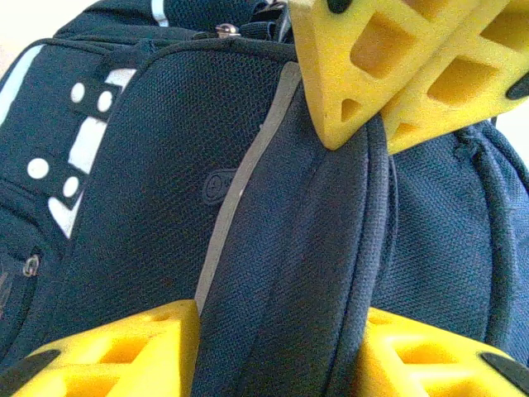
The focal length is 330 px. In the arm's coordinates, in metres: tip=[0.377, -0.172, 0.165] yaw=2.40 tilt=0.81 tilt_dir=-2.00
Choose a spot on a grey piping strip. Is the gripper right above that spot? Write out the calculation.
Grey piping strip: pixel (291, 74)
Where the gripper would land: (267, 319)
Offset right in the image: about 0.010 m
Offset up in the image: about 0.076 m
Image right, in the arm's axes = (cos(yaw), sin(yaw)) = (cos(2.40), sin(2.40)) = (-0.737, 0.675)
Image up, in the arm's axes = (-sin(yaw), cos(yaw)) = (-0.675, -0.737)
Move = offset right * image right + offset up * image up = 0.010 * (-0.737, 0.675) + 0.076 * (-0.675, -0.737) = (-0.059, -0.049) m
Target = tip + move = (0.377, -0.172) + (-0.059, -0.049) = (0.318, -0.221) m
Distance to move = sqrt((-0.059)^2 + (-0.049)^2) = 0.077 m
Lined up (within 0.02 m)? 0.077 >= 0.02, so no
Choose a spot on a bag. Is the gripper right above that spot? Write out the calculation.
Bag: pixel (169, 174)
Where the gripper would land: (267, 319)
Offset right in the image: about -0.042 m
Offset up in the image: about 0.054 m
Image right, in the arm's axes = (cos(yaw), sin(yaw)) = (cos(2.40), sin(2.40)) = (-0.737, 0.675)
Image up, in the arm's axes = (-sin(yaw), cos(yaw)) = (-0.675, -0.737)
Move = offset right * image right + offset up * image up = -0.042 * (-0.737, 0.675) + 0.054 * (-0.675, -0.737) = (-0.005, -0.068) m
Target = tip + move = (0.377, -0.172) + (-0.005, -0.068) = (0.372, -0.240) m
Distance to move = sqrt((-0.005)^2 + (-0.068)^2) = 0.068 m
Lined up (within 0.02 m)? 0.068 >= 0.02, so no
